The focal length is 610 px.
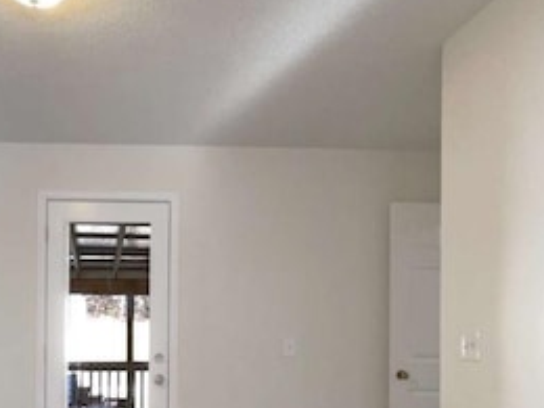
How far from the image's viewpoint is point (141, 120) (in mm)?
3545

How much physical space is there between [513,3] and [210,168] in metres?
2.01

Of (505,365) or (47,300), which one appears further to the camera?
(47,300)

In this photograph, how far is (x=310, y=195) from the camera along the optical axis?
4.29 meters

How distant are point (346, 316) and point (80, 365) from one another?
178 cm

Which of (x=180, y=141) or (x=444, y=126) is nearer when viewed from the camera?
(x=444, y=126)

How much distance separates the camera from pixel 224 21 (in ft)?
8.44

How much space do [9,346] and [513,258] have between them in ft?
9.08

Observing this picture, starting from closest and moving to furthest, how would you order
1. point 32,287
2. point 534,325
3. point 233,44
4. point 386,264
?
point 534,325
point 233,44
point 32,287
point 386,264

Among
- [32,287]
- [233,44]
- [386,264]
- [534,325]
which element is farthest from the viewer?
[386,264]

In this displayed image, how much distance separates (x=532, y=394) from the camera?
90.6 inches

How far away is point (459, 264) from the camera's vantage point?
278 centimetres

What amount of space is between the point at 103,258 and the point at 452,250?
210 centimetres

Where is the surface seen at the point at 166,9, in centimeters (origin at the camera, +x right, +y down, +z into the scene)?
(-42, -73, 243)

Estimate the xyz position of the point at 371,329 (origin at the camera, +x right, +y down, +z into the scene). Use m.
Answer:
(0.62, 0.85, 4.23)

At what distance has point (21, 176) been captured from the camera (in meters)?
3.74

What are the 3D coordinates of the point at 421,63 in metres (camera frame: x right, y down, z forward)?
(0.62, -0.60, 3.16)

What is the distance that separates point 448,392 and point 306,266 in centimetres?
160

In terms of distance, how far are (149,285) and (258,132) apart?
1163mm

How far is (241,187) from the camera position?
4.17 m

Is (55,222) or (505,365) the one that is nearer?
(505,365)

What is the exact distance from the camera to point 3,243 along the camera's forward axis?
3.62 meters

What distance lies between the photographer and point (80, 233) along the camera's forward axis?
151 inches
